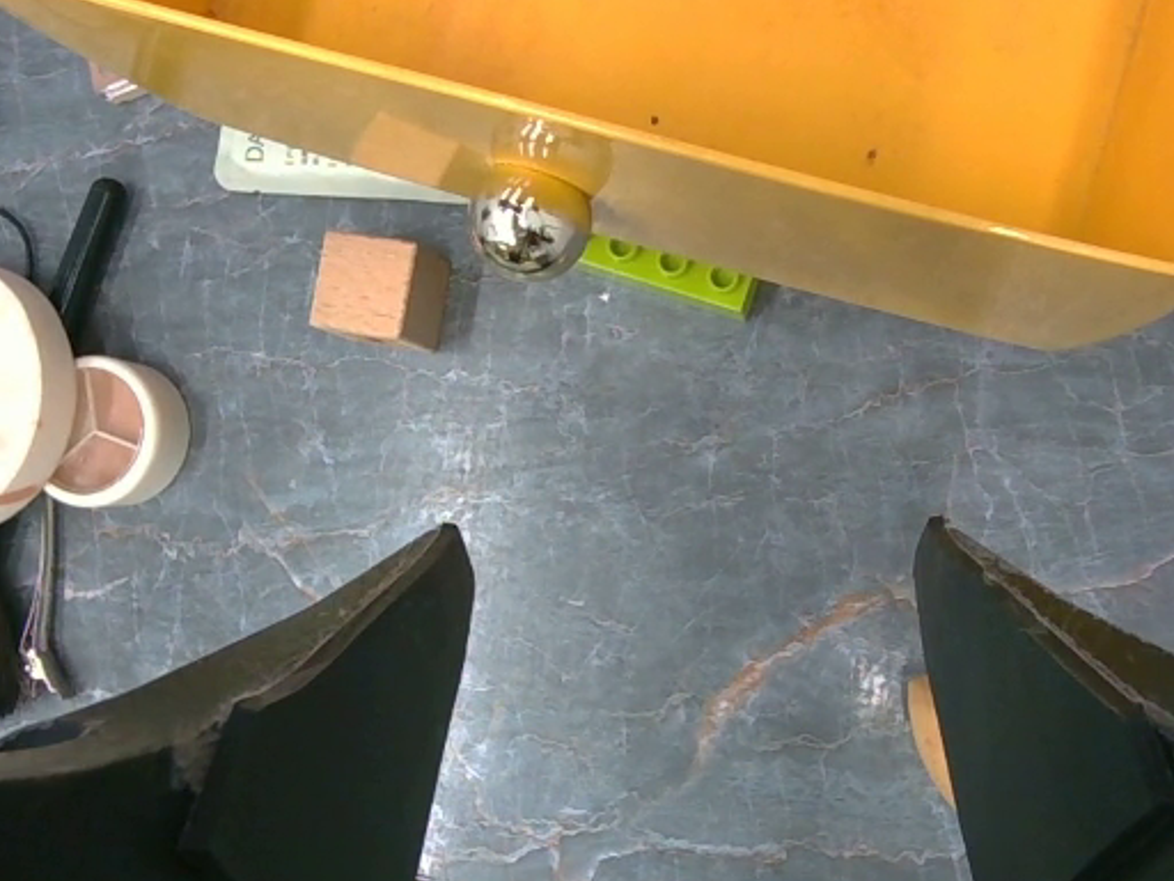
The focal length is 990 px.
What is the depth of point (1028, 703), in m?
0.099
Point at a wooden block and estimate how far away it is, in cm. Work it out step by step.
Pixel: (386, 274)
Edges: (316, 279), (445, 300)
Size in the image = sqrt((445 - 316)^2 + (300 - 279)^2) = 131 px
Real size: about 3.8 cm
Depth = focal length * real size / size in the image = 990 * 3.8 / 131 = 28.7 cm
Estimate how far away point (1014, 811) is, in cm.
10.4
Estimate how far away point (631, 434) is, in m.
0.315
